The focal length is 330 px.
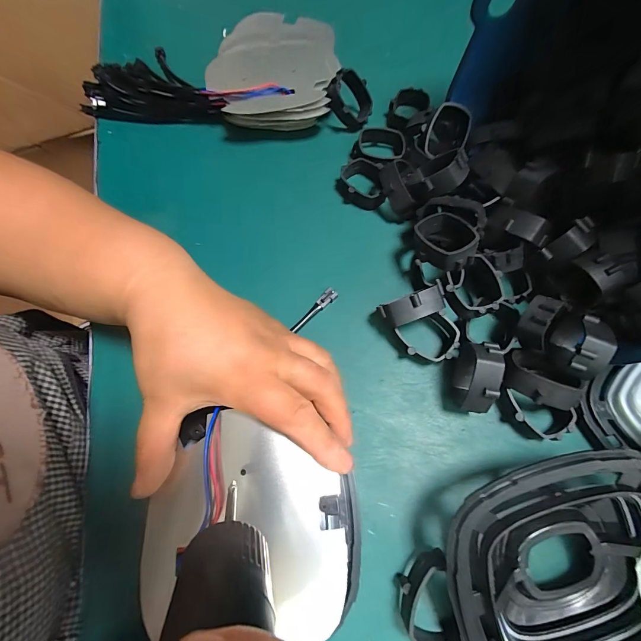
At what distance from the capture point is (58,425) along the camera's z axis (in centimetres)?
23.7

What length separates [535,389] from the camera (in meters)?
0.227

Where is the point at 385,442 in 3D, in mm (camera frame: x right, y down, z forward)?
(47, 88, 243)

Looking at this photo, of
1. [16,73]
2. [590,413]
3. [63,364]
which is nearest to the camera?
[590,413]

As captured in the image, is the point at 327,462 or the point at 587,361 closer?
the point at 327,462

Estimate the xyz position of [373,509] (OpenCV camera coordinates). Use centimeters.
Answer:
(3.6, 12.9, 22.8)

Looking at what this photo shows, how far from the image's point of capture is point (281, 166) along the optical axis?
0.372 m

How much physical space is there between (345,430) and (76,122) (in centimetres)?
86.4

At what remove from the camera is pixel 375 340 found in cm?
27.4

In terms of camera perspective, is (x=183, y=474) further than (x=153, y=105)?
No

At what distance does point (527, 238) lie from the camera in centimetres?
25.6

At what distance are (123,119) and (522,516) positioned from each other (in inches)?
20.10

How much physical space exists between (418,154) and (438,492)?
27.6 centimetres

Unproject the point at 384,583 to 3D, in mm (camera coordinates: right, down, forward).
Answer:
(41, 167, 213)

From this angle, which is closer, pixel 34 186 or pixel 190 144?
pixel 34 186

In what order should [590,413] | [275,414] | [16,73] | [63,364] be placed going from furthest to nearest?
[16,73]
[63,364]
[590,413]
[275,414]

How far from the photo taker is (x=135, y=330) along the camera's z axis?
0.630 feet

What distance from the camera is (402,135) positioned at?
0.328 meters

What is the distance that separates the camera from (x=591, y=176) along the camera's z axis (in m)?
0.239

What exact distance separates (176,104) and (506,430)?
1.435ft

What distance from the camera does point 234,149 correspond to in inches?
14.26

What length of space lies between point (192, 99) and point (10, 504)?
0.366 metres

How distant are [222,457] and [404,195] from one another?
0.244 metres
